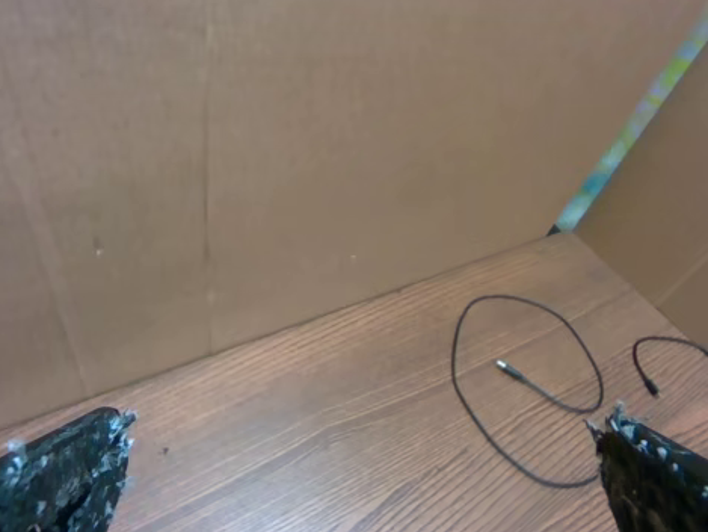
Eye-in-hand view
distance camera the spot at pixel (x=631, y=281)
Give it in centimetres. That's 90.6 centimeters.
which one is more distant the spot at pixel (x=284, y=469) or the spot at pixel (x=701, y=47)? The spot at pixel (x=701, y=47) is the more distant one.
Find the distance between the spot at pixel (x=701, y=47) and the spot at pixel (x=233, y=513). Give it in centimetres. Somewhere around 90.2 centimeters.
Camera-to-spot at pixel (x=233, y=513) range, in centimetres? Roughly 52.7 centimeters.
